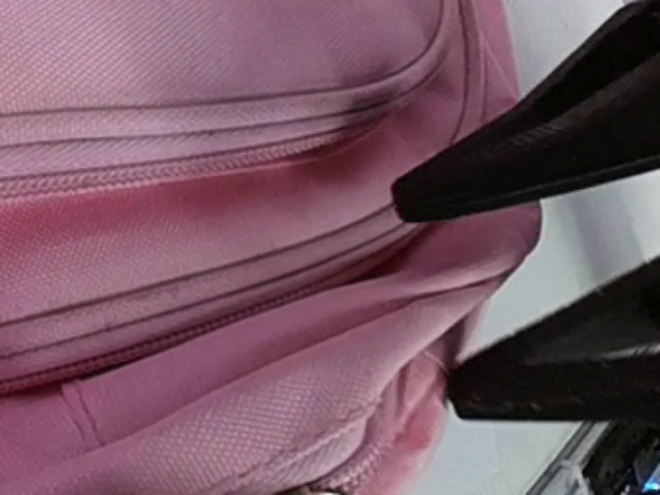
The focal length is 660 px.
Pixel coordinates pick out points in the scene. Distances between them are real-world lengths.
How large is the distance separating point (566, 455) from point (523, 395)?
34.7 cm

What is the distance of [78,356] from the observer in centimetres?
13.6

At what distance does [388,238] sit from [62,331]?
0.08 m

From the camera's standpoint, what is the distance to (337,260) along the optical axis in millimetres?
161

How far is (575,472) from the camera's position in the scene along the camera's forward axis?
1.367 feet

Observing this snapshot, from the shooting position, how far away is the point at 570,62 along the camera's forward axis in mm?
130

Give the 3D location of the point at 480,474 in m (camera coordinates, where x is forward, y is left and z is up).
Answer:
(0.378, -0.091, -0.138)

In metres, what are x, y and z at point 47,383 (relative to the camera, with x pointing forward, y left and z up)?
(0.133, 0.061, -0.030)

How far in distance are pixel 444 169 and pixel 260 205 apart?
0.06 m

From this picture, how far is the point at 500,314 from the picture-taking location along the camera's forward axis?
1.261ft

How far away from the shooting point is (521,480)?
0.40 m

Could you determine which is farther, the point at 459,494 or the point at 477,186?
the point at 459,494

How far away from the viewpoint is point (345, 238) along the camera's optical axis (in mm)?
162

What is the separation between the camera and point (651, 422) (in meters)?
0.12

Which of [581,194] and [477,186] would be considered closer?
[477,186]

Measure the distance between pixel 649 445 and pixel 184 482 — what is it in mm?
462

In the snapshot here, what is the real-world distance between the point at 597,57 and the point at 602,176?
4.0 centimetres

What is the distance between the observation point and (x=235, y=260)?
15.5 centimetres

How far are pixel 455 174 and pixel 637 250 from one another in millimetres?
420

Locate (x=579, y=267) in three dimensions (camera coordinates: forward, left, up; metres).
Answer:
(0.428, -0.170, -0.015)
